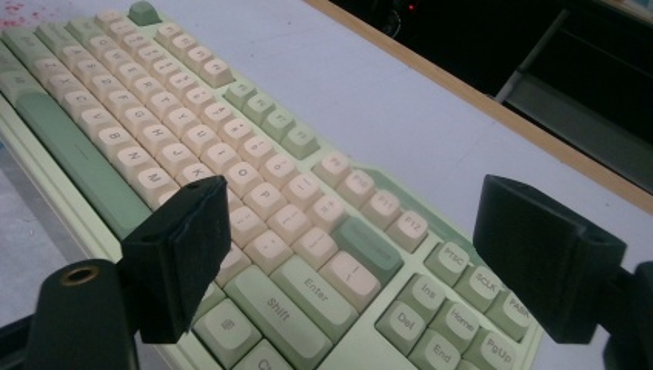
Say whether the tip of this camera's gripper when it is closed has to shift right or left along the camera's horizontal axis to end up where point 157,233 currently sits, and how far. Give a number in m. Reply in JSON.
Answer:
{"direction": "left", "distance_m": 0.042}

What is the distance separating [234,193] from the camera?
0.180 meters

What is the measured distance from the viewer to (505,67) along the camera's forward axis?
146.6 centimetres

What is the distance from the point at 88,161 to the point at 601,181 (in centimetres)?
47.3

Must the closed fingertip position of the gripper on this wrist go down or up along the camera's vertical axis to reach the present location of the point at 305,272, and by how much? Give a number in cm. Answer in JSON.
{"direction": "down", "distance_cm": 3.4}

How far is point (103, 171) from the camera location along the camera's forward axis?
0.544 ft

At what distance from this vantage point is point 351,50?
40.2 cm

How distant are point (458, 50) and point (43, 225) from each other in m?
1.777

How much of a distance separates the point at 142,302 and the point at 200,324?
0.246ft

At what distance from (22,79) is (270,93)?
0.166m

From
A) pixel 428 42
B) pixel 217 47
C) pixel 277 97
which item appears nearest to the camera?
pixel 277 97

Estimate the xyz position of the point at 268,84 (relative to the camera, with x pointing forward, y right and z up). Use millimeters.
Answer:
(307, -52, 92)

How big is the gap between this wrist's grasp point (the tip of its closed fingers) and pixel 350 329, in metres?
0.068

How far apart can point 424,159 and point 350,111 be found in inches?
3.16

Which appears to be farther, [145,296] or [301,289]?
[301,289]

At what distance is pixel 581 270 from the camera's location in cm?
6.5

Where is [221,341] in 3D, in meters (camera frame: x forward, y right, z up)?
(0.128, -0.040, -0.060)

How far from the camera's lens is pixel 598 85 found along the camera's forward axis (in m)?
1.280

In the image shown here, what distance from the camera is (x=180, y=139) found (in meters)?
0.197

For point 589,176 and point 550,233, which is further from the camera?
point 589,176

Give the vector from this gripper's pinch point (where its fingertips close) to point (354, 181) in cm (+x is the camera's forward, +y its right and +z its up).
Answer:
(8.1, 0.8, 0.9)

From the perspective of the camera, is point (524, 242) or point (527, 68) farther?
point (527, 68)

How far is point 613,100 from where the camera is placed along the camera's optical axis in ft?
4.173

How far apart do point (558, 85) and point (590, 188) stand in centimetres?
130.3

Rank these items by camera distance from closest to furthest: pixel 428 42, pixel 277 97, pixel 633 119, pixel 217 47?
pixel 277 97 < pixel 217 47 < pixel 633 119 < pixel 428 42

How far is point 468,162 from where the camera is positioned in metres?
0.305

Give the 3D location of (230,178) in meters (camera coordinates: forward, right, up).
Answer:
(0.182, -0.052, 0.004)
